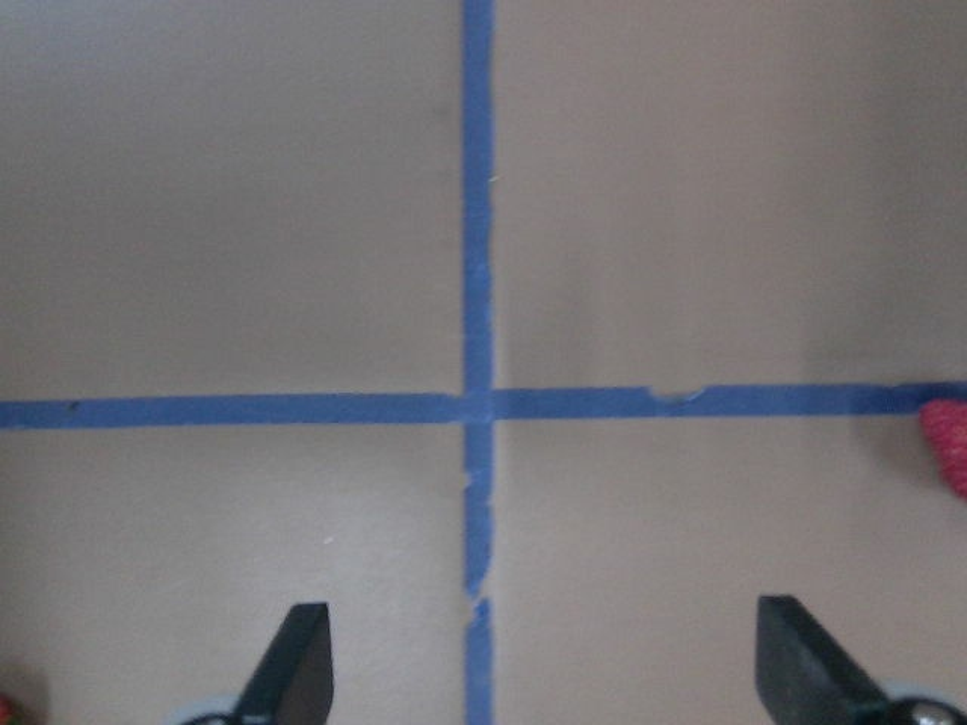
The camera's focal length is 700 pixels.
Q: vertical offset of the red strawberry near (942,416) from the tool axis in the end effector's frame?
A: Move the gripper 39 millimeters up.
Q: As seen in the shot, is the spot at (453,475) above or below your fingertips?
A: In the shot, the spot at (453,475) is above the fingertips.
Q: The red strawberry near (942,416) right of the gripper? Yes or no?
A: yes
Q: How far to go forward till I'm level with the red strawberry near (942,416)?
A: Still 46 millimeters.
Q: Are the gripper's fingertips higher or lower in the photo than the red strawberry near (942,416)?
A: The gripper's fingertips are lower in the photo.
